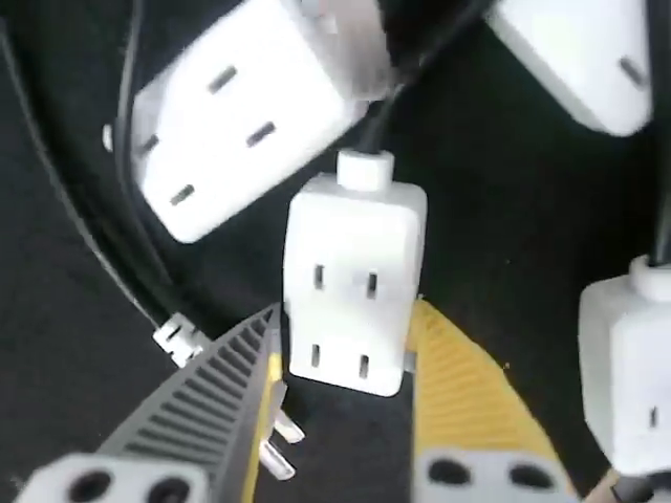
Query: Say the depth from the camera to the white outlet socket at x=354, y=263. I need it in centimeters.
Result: The camera is 10.5 centimeters from the white outlet socket at x=354, y=263.
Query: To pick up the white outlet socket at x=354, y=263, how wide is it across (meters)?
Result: roughly 0.031 meters
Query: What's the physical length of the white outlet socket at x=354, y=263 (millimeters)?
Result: close to 56 millimeters
